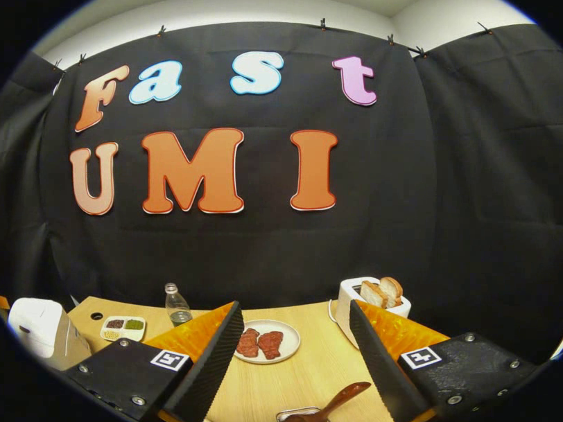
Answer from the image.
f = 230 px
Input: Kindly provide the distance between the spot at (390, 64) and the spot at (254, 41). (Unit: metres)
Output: Roughly 0.647 meters in a straight line.
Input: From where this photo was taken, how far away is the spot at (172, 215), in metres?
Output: Estimated at 0.696 meters.
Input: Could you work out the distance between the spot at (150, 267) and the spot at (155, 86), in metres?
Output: Around 0.779 meters, point to point.
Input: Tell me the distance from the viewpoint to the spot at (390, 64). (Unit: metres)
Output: Somewhere near 0.753 meters.
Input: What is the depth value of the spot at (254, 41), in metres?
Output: It's about 0.651 meters away.
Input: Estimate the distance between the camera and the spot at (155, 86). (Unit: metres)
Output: Roughly 0.617 meters from the viewpoint.
